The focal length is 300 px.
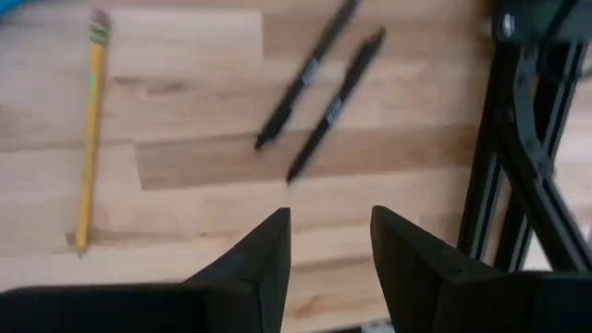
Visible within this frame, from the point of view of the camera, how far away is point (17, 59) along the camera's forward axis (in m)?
0.199

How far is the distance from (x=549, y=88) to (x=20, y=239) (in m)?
0.469

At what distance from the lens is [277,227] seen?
0.282 ft

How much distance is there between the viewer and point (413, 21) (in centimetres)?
24.2

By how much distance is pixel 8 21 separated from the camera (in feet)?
0.628

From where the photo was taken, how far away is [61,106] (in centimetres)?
21.3

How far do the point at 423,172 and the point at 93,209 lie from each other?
29.3 centimetres

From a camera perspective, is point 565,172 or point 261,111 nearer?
point 261,111

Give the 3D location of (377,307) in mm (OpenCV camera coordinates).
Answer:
(87, 160, 339)

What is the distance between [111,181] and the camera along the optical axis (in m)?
0.236

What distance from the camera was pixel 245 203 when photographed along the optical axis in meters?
0.265

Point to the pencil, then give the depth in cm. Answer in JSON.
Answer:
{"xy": [91, 130], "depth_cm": 22.0}

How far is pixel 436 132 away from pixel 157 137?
0.243 meters

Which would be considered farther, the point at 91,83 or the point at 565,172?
the point at 565,172

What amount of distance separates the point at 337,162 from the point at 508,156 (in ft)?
0.491

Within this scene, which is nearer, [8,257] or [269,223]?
[269,223]

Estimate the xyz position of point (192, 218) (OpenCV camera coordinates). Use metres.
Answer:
(-0.095, 0.045, 0.260)

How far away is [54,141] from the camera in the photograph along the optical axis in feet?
0.719
